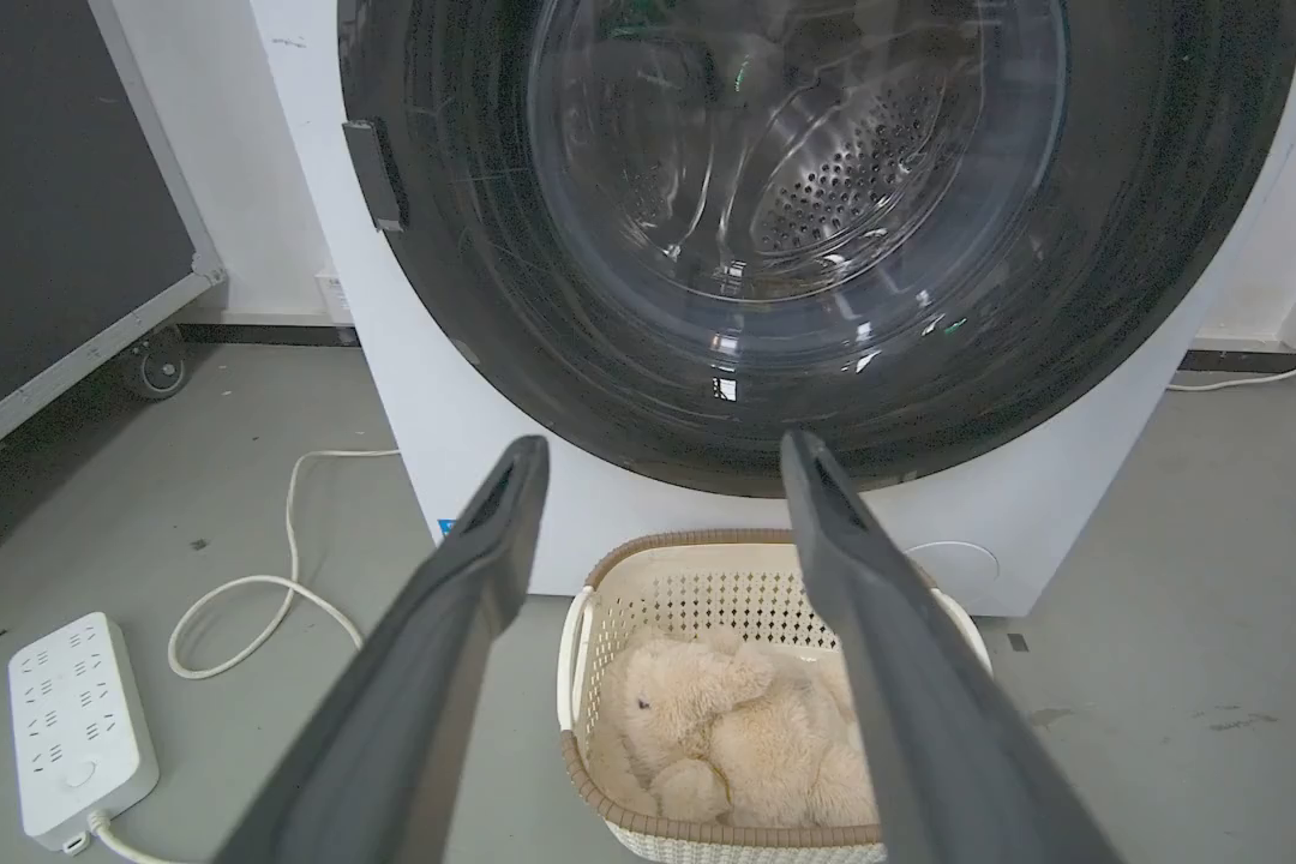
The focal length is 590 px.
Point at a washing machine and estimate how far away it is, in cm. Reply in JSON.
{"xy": [859, 220], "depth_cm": 41.1}
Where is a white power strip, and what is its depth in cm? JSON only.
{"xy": [87, 763], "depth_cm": 48.8}
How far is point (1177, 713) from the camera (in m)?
0.546
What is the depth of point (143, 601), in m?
0.663
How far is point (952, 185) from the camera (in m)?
0.388
